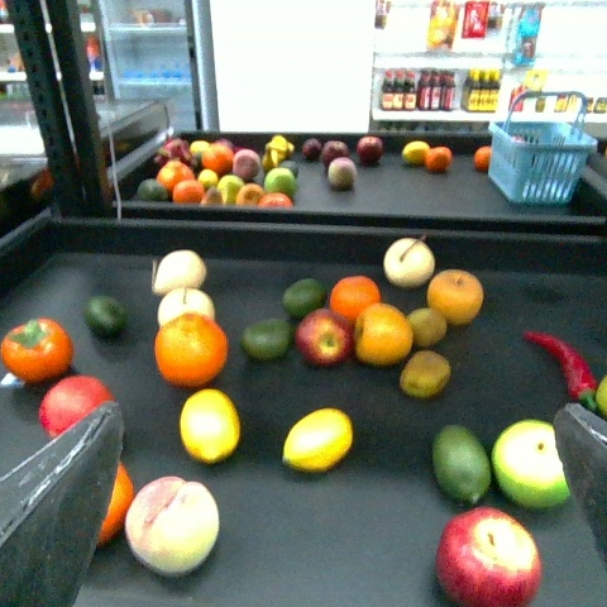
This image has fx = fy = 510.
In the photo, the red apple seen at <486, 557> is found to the right of the gripper.
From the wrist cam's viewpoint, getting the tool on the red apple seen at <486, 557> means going down.
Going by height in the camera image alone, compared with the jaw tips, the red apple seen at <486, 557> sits lower.
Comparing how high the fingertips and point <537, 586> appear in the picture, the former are higher.
